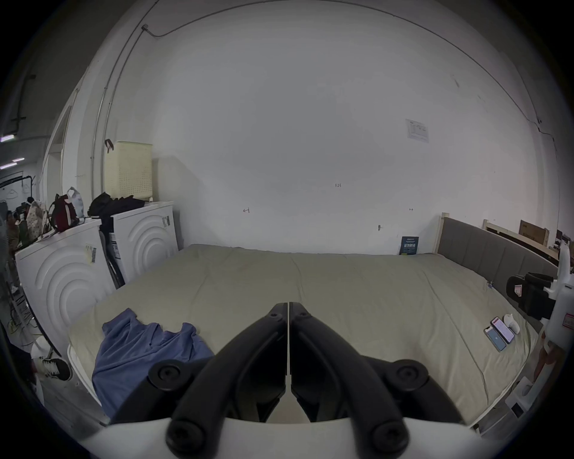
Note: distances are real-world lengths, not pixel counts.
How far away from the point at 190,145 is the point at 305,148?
91.5 centimetres

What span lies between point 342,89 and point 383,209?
0.946 metres

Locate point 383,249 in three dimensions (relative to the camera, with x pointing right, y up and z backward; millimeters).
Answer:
(741, -146, -1174)

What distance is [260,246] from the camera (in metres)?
1.255

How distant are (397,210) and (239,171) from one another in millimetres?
1200

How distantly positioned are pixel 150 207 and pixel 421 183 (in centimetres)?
196.7

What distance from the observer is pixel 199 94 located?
39.22 inches

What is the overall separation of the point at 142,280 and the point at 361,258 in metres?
1.289

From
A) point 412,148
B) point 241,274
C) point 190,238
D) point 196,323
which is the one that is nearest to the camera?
point 196,323

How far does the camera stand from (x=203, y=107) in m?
1.025

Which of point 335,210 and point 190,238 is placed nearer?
point 335,210

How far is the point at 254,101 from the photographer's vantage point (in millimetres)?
998

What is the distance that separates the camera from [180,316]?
0.479m

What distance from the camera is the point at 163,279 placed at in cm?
67.9

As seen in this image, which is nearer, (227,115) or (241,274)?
(241,274)

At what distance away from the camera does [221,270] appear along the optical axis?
32.85 inches

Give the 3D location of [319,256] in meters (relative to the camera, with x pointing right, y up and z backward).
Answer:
(0.207, -0.171, -1.063)

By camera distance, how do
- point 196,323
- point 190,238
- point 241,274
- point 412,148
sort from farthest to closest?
point 190,238 → point 412,148 → point 241,274 → point 196,323

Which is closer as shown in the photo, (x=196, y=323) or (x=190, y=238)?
(x=196, y=323)

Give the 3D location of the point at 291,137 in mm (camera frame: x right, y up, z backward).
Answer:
(30, 630, -1052)

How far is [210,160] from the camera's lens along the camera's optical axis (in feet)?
3.722

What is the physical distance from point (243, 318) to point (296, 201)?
834 millimetres

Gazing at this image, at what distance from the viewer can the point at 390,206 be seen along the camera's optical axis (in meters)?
1.093
